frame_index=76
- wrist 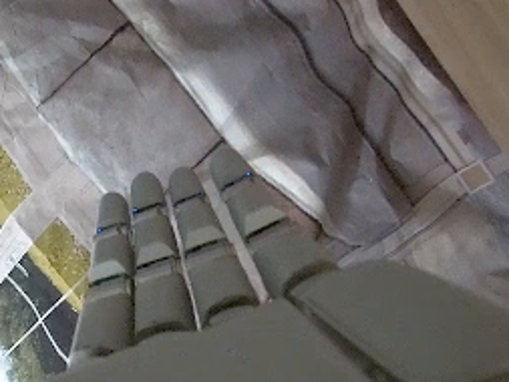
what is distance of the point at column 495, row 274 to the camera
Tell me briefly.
It's 57.6 centimeters away.

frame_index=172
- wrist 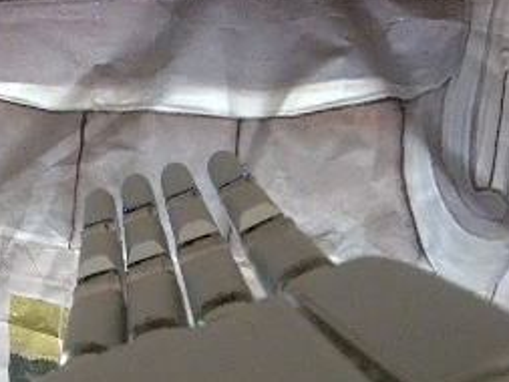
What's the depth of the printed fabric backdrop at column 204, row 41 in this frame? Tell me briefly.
I'd say 47.6 centimeters.

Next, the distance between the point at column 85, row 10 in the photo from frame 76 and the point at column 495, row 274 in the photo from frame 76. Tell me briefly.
My estimate is 53.6 centimeters.

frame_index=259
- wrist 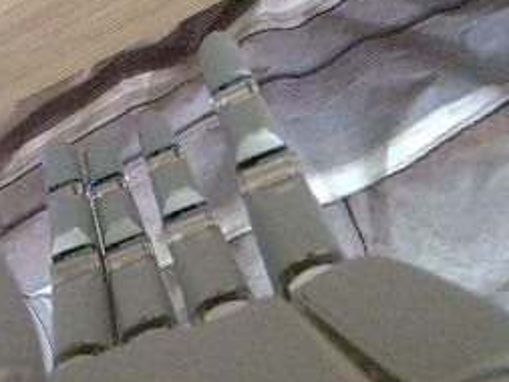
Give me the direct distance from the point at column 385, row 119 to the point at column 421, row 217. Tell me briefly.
Roughly 8.7 centimeters.

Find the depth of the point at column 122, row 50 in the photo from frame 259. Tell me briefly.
It's roughly 49.3 centimeters from the lens.

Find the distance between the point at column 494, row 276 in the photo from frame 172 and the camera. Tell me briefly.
47.9 centimeters or so.

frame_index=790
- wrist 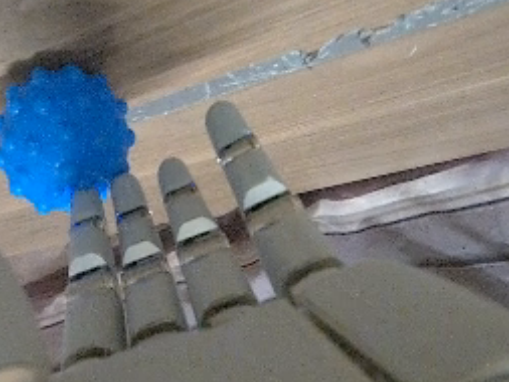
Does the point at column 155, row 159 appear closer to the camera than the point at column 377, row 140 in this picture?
Yep.

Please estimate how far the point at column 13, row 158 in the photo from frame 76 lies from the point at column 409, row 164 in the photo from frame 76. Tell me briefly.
Straight line: 44.7 centimeters.

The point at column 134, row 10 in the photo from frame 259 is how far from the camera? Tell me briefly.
Its depth is about 42.3 centimeters.

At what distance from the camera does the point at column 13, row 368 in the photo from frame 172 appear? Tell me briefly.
48.6 centimeters or so.

